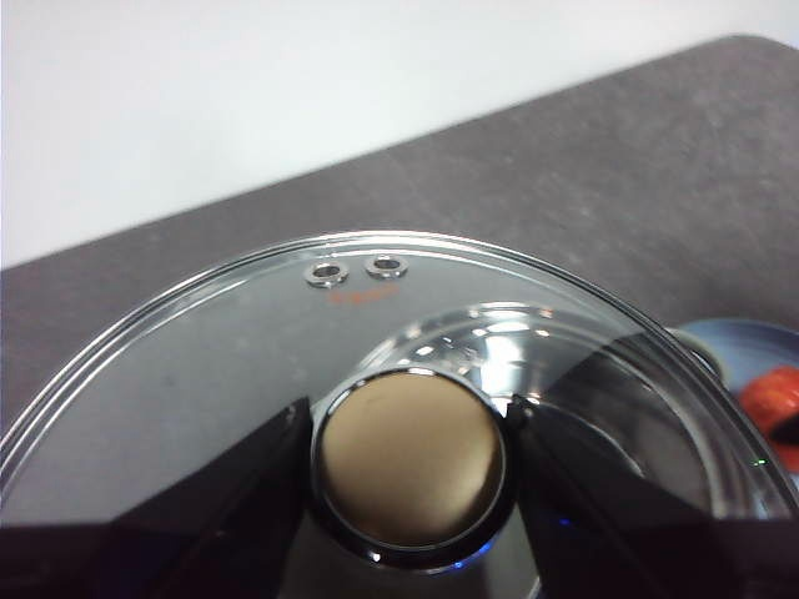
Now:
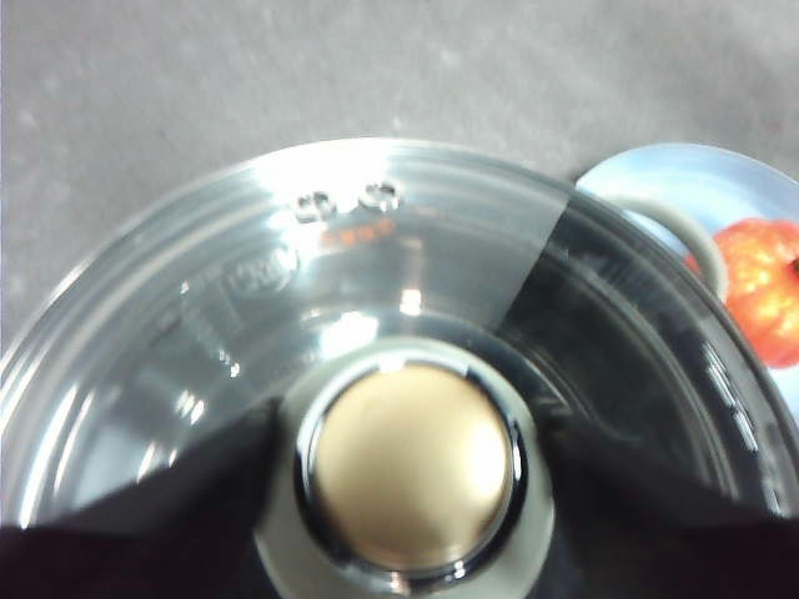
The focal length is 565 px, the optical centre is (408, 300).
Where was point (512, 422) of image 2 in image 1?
moved
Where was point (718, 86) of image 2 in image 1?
[780, 285]
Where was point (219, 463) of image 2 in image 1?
on the gripper
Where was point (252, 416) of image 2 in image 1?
on the gripper
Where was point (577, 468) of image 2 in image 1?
on the gripper
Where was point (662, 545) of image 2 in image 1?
on the gripper
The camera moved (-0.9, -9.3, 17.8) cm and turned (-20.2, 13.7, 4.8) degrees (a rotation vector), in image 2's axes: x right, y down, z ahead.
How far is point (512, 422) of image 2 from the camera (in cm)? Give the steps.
In image 1: it moved, so can't triangulate
Depth by eye ≈ 11.6 cm
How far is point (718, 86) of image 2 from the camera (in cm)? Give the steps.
In image 1: (780, 285)
Lens distortion: small
With the camera's turn undone = (780, 285) rotated by (20.2, -13.7, -4.8) degrees = (619, 63)
Disparity in x = 619 − 718 = -99 px
Pixels from centre = 619 − 408 = 211 px
Depth = (focal length × move right − pixels from centre × move ahead) ÷ disparity = (565 × (-0.9) − 211 × 17.8) ÷ (-99) = (-508.5 − 3755.8) ÷ (-99) = -4264.3 ÷ (-99) = 43.1 cm
